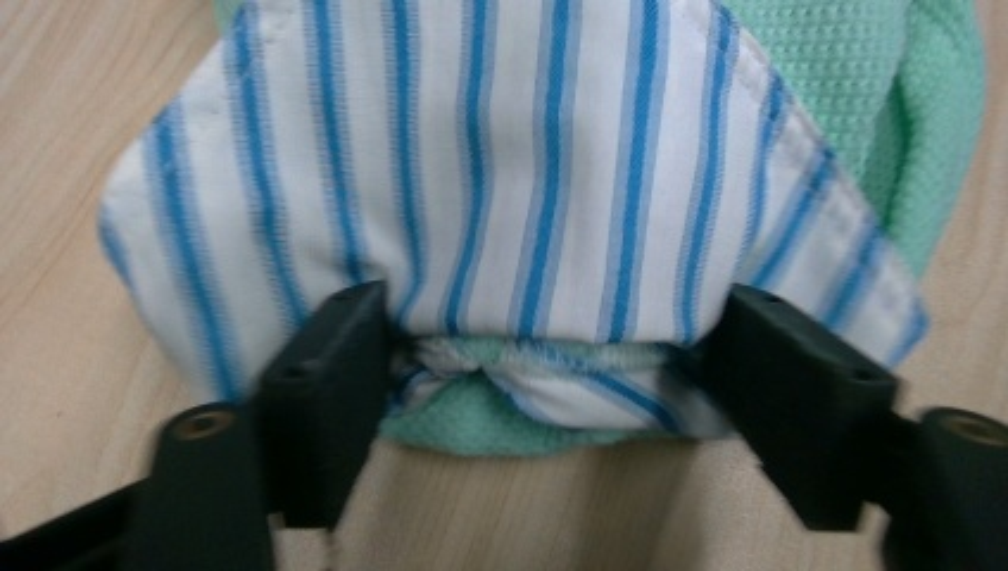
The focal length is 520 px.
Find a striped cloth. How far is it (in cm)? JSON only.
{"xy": [550, 160], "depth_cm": 8.1}
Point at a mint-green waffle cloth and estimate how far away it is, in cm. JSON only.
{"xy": [876, 60], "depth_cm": 10.2}
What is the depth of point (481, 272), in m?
0.086
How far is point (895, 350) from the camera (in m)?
0.088
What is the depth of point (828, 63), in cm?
9.4
